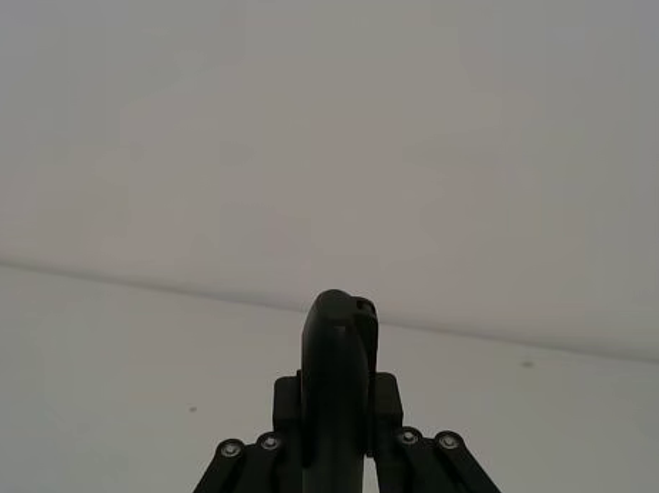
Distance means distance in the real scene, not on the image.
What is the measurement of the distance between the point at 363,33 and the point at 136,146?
24.8 centimetres

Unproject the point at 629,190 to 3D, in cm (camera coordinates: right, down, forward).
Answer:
(26.3, -4.9, 49.9)

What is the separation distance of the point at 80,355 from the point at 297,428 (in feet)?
1.35

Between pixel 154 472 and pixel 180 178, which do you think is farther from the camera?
pixel 180 178

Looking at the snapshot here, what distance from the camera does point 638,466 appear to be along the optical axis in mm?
430

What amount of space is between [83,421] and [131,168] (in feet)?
0.85

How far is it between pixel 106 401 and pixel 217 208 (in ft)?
0.72

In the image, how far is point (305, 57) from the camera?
1.609 feet

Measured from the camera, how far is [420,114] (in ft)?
1.63

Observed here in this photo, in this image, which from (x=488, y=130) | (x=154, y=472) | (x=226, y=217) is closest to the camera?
(x=154, y=472)

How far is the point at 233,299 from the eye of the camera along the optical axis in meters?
0.62

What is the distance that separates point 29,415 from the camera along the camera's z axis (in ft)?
1.43

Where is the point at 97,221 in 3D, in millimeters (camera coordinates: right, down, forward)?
(-255, -27, 611)

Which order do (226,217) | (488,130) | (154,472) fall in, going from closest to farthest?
(154,472) < (488,130) < (226,217)

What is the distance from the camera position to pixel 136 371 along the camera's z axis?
0.49m

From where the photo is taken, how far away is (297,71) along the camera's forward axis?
1.631ft

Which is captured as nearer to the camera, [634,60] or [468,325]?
[634,60]

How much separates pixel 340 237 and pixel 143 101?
230 millimetres

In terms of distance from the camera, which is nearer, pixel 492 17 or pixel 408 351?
pixel 492 17

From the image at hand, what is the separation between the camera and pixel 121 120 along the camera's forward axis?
1.802 feet

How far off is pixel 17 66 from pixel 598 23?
1.696 feet

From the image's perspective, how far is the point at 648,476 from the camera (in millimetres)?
423

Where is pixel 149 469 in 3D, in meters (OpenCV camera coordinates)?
(-0.133, 0.164, 0.398)
